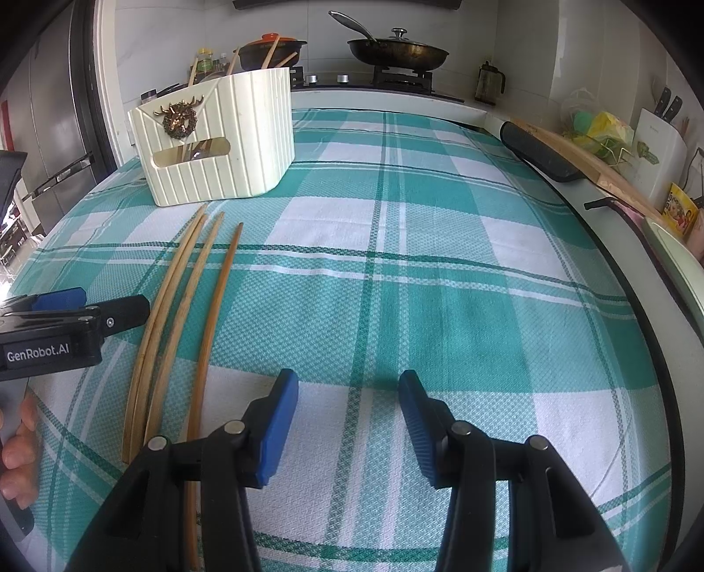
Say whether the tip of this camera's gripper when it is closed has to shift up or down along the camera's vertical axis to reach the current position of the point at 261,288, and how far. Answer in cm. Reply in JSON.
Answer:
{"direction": "up", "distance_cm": 4.6}

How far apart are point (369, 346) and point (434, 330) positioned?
38 millimetres

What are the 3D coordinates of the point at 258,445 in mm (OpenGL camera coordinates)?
(-26, -41, -69)

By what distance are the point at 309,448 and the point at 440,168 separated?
0.33 m

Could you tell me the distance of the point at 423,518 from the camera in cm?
8.3

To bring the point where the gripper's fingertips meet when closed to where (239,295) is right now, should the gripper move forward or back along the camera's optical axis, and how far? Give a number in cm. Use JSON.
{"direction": "forward", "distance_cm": 2.9}

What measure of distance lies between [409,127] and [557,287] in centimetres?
43.4

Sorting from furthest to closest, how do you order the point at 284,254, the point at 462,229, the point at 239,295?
the point at 462,229
the point at 284,254
the point at 239,295

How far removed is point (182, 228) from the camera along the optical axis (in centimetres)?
20.9

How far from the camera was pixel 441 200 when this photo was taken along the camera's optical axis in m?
0.24

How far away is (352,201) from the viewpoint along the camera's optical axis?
23.1 cm

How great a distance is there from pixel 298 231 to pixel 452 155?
28.9 cm

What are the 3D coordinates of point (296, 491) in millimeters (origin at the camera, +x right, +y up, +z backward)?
(-21, -77, -91)

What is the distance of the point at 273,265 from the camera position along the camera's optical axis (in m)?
0.17

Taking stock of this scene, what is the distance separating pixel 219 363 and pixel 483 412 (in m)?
0.14

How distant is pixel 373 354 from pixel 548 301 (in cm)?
13.8

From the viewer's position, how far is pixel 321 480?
0.10 meters

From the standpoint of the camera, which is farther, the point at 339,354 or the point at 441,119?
the point at 441,119

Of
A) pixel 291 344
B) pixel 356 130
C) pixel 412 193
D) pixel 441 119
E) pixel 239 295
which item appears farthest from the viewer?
pixel 441 119

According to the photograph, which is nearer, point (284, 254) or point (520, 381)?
point (520, 381)

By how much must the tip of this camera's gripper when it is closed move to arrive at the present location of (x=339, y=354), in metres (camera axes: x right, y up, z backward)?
(-0.005, 0.011, -0.005)

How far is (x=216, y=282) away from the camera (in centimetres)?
16.6

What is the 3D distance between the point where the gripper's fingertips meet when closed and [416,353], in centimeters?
3.7

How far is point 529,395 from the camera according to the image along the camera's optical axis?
0.378 ft

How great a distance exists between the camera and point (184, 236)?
0.647ft

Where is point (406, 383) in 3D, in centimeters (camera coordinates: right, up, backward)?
(2.4, -3.2, -10.5)

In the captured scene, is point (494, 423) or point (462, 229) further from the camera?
point (462, 229)
